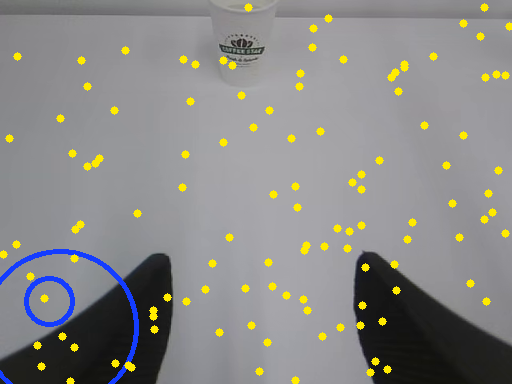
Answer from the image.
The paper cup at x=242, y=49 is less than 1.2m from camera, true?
Yes
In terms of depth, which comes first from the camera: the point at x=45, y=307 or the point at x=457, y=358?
The point at x=457, y=358
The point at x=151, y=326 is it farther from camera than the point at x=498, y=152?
No
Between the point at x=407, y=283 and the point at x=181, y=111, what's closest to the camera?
The point at x=407, y=283
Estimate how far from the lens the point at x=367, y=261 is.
0.111m
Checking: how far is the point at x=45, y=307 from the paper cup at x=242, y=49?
0.339m
